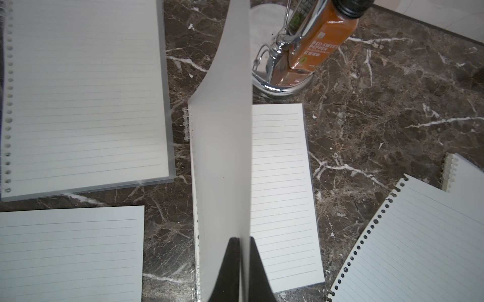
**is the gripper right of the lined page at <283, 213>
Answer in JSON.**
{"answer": false}

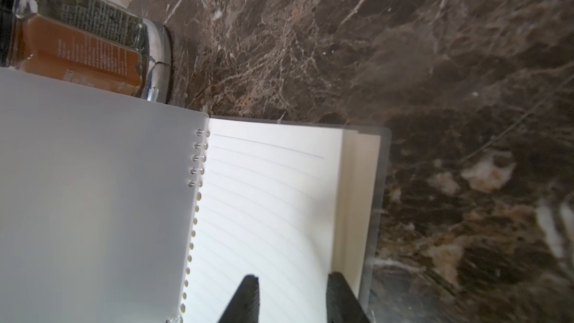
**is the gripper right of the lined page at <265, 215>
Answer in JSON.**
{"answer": true}

